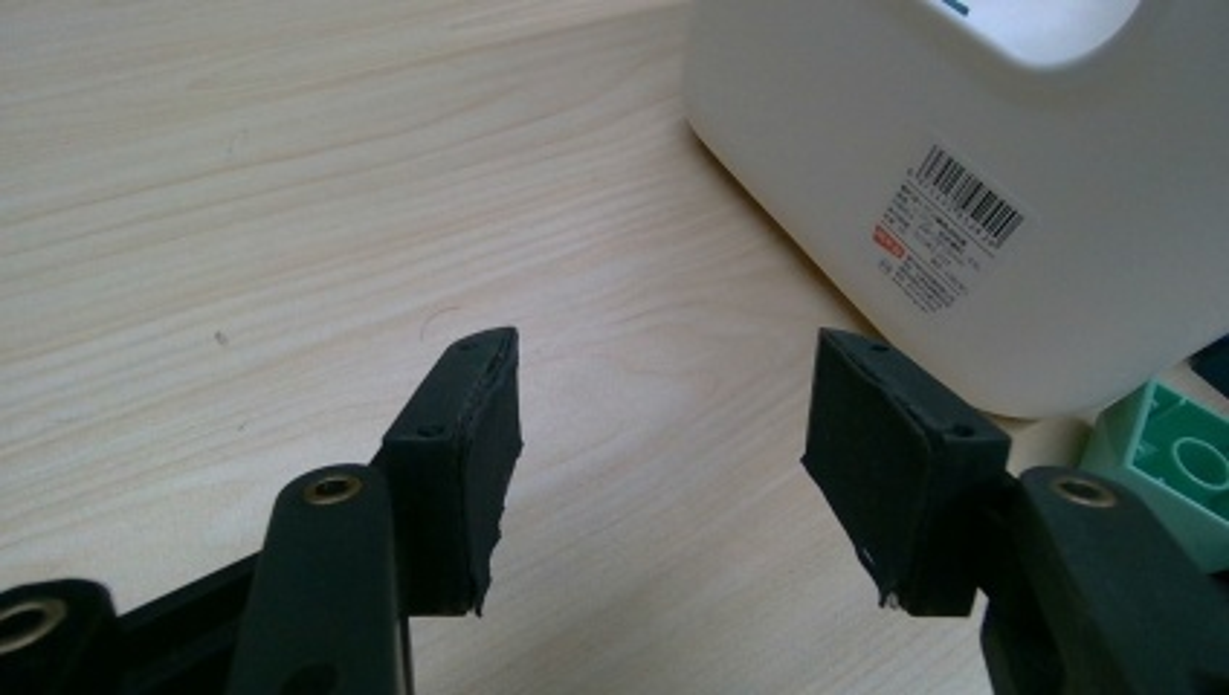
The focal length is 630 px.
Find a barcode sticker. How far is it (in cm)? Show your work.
Position in the image: (946, 230)
Edges: (893, 198), (988, 270)
Span in the image = √((988 − 893)² + (270 − 198)²) = 119 px
Physical span ≈ 2.6 cm
Distance = focal length × physical span / span in the image = 630 × 2.6 / 119 = 13.8 cm
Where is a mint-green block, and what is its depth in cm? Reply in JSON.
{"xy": [1157, 444], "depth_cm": 15.1}
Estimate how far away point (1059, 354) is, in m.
0.137
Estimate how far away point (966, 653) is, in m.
0.138
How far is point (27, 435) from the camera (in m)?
0.148
